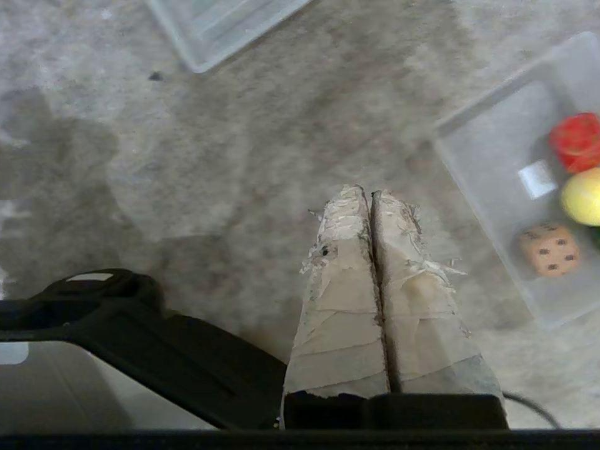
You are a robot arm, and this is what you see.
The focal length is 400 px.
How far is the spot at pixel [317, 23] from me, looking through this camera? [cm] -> approx. 46.2cm
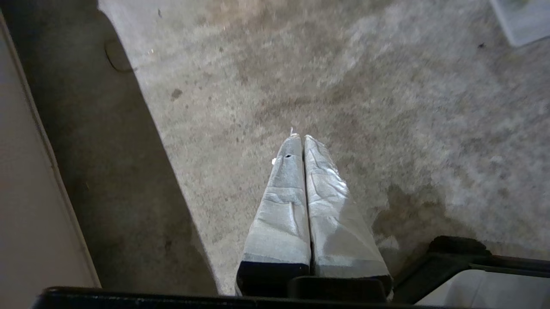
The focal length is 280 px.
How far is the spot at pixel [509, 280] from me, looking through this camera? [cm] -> approx. 33.4cm
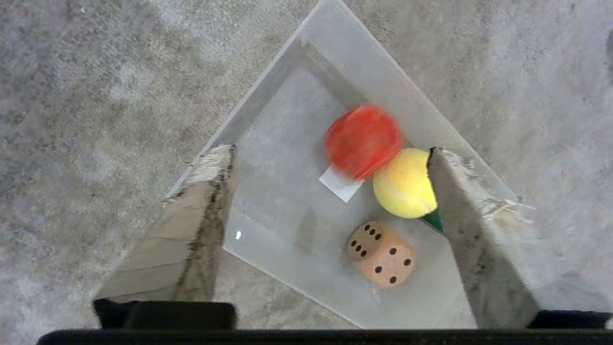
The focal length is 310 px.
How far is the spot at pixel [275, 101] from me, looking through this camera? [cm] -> approx. 28.8cm
